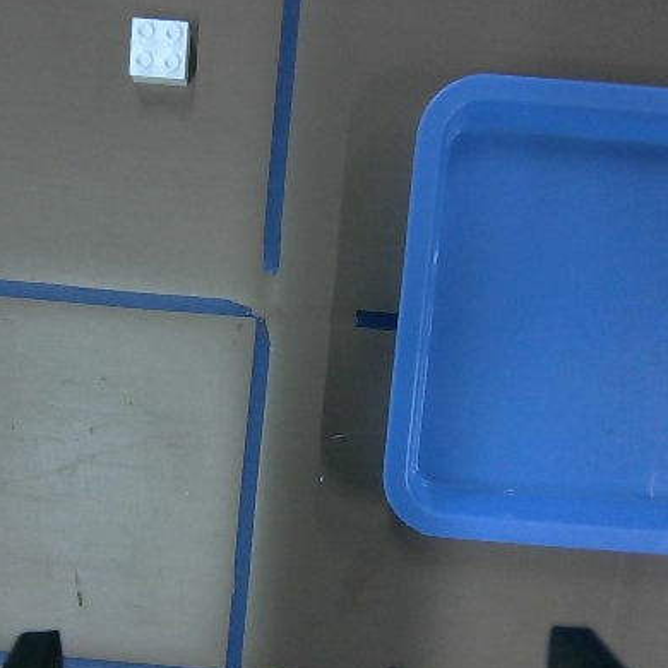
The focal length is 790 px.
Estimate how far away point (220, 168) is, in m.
0.48
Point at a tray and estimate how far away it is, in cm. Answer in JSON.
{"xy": [591, 382], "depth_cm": 48.5}
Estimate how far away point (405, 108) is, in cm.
47.1
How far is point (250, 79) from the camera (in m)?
0.47
